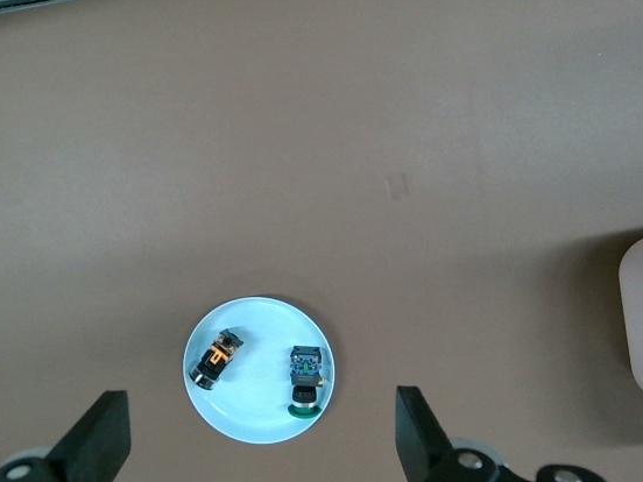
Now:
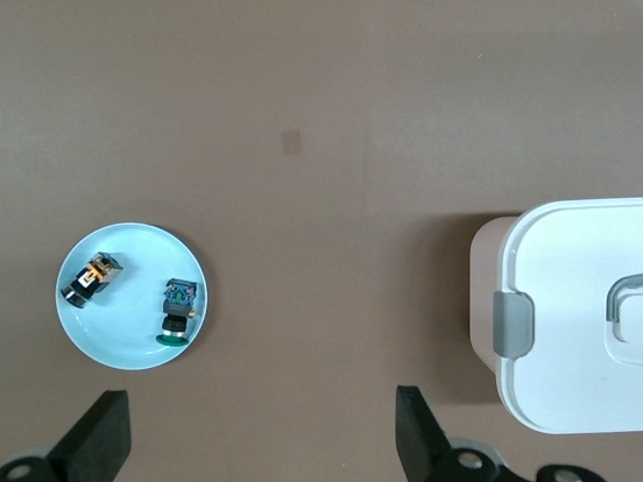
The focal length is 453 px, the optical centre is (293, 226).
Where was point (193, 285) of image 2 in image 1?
[318, 352]
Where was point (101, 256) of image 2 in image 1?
[223, 336]
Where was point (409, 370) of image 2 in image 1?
[562, 413]
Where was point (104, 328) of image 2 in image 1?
[234, 404]
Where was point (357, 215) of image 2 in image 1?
[480, 254]
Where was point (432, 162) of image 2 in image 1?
[559, 183]
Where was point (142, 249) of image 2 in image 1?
[260, 321]
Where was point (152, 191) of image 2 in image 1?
[260, 260]
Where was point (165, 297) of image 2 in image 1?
[292, 368]
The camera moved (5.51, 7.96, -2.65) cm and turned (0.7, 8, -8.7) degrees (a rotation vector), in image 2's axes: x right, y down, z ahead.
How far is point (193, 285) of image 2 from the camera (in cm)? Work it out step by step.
Same point in image 1: (318, 352)
Lens distortion: small
Without the rotation = (318, 352) rotated by (-0.7, -8, 8.7) degrees = (235, 356)
Disparity in y = 356 - 285 = 71 px
Pixels from centre = 356 - 226 = 130 px
Depth = (focal length * move down - pixels from centre * move ahead) / disparity = (453 * 7.96 - 130 * (-2.65)) / 71 = (3605.88 - (-344.5)) / 71 = 3950.38 / 71 = 55.6 cm
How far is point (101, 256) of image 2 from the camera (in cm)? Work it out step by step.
Same point in image 1: (223, 336)
Lens distortion: small
Without the rotation = (223, 336) rotated by (-0.7, -8, 8.7) degrees = (139, 329)
Disparity in y = 329 - 256 = 73 px
Pixels from centre = 329 - 226 = 103 px
Depth = (focal length * move down - pixels from centre * move ahead) / disparity = (453 * 7.96 - 103 * (-2.65)) / 73 = (3605.88 - (-272.95)) / 73 = 3878.83 / 73 = 53.1 cm
